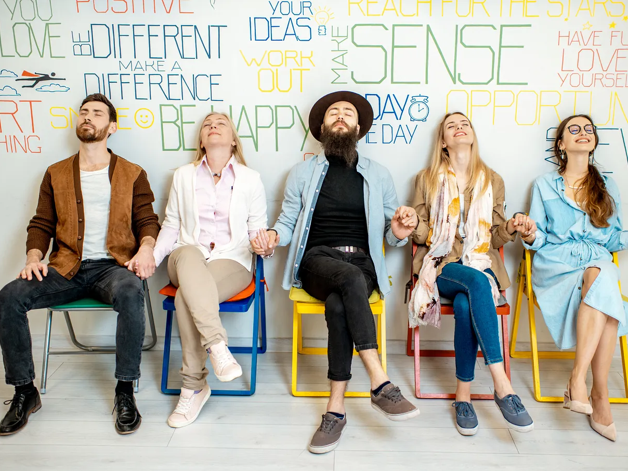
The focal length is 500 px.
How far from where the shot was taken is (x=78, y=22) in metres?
2.84

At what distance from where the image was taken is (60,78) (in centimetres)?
291

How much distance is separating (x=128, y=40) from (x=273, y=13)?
825 mm

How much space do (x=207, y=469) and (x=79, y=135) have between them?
182cm

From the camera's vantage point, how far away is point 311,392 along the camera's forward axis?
8.49 feet

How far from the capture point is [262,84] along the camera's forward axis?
9.39 ft

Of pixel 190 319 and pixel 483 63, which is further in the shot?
pixel 483 63

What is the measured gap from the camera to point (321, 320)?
3.09m

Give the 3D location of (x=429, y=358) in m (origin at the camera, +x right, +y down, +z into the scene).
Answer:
(0.70, 0.74, 3.02)

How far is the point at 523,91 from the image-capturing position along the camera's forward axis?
2.79 metres

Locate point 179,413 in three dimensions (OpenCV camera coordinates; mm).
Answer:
(-618, 820, 2338)

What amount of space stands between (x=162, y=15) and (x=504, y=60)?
6.26 ft

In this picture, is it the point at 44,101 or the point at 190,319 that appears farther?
the point at 44,101

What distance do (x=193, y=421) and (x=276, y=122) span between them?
5.39 feet

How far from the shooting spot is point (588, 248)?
2.56 meters

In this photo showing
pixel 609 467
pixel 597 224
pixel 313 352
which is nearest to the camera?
pixel 609 467

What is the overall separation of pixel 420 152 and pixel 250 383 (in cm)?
160

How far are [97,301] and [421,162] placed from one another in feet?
6.23

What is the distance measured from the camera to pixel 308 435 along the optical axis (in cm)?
224

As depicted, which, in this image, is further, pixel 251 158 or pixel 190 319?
pixel 251 158

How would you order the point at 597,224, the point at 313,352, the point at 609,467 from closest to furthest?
the point at 609,467
the point at 597,224
the point at 313,352

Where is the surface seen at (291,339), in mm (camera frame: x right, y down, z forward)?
(-139, 643, 3116)

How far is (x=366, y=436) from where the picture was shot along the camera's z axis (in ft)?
7.26
